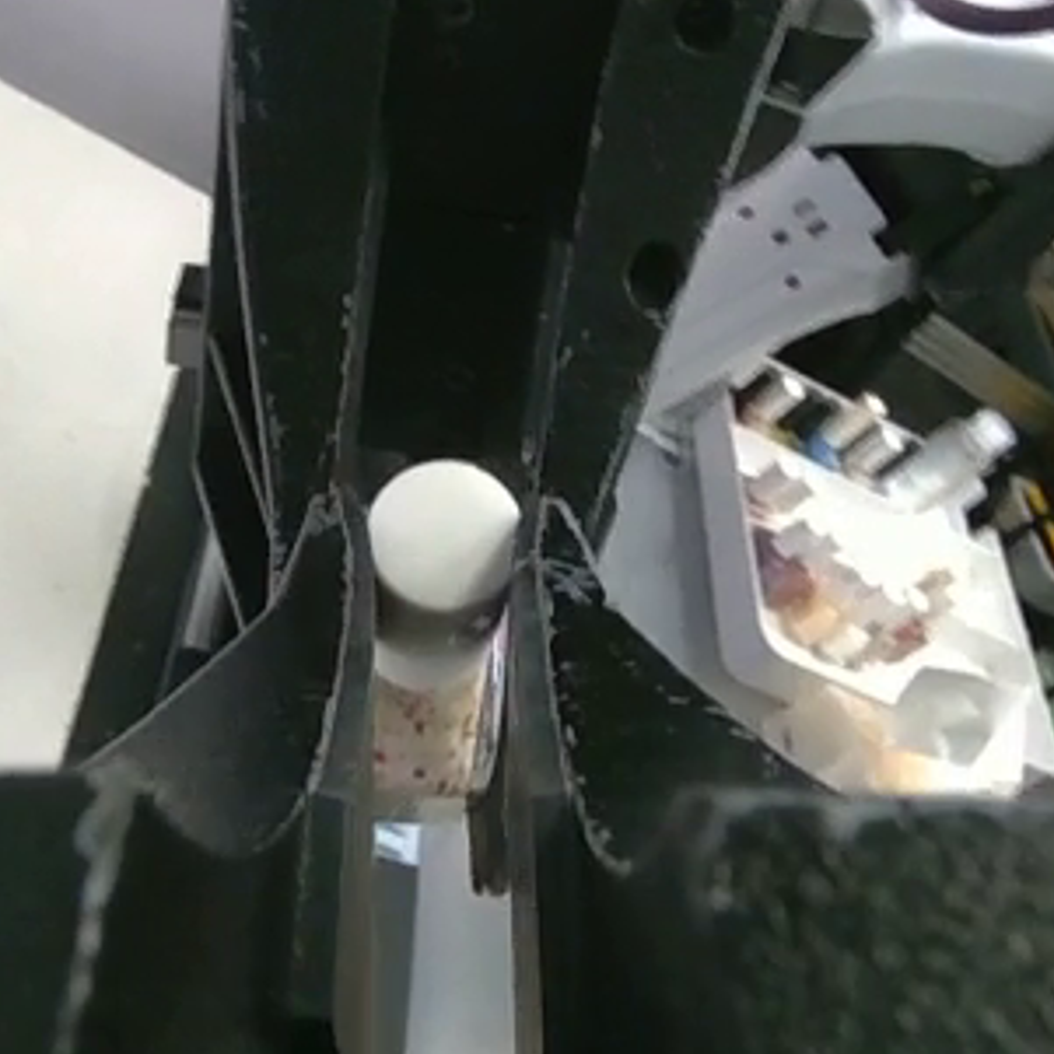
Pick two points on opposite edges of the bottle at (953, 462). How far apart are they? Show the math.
Actual size ≈ 9.1 cm
Endpoints: (904, 507), (1003, 418)
Size in the image = √((1003 - 904)² + (507 - 418)²) = 133 px
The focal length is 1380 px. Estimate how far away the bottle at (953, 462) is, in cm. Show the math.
Depth = focal length × actual size / size in the image = 1380 × 9.1 / 133 = 94.4 cm
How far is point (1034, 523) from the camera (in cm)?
189.9
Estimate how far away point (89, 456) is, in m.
0.638
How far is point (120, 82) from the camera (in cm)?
79.9
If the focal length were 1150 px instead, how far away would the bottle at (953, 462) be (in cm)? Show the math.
Depth = focal length × actual size / size in the image = 1150 × 9.1 / 133 = 78.7 cm
